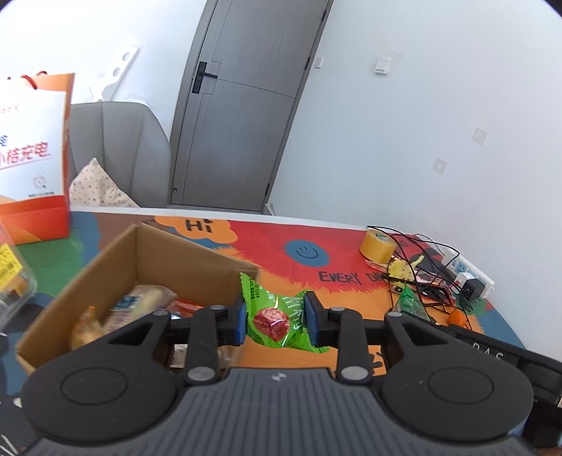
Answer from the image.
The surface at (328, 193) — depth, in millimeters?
Close to 1466 millimeters.

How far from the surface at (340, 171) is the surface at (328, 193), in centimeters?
Around 15.6 centimeters.

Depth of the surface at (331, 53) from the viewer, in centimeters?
145.0 centimeters.

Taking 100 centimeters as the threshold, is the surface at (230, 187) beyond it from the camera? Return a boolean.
true

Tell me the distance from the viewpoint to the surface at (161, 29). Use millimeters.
I'd estimate 1199 millimeters.

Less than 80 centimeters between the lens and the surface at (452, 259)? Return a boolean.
true

